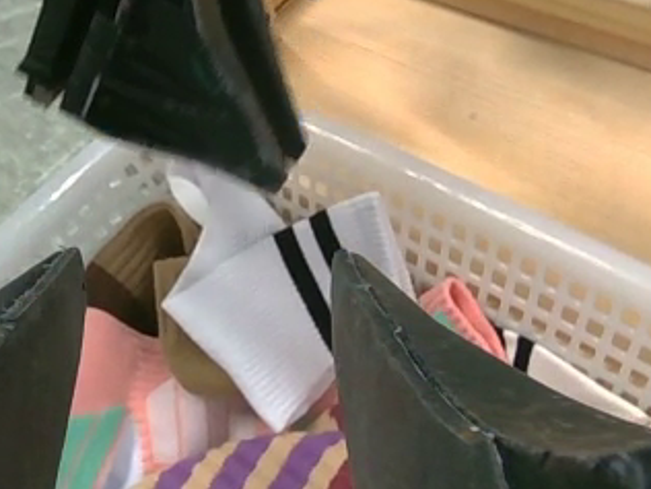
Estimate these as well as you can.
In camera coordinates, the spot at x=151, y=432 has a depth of 37 centimeters.
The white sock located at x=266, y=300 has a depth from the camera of 37 centimeters.
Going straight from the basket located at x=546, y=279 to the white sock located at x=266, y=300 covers 12 centimeters.
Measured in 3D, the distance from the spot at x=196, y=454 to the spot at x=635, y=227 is 25 centimeters.
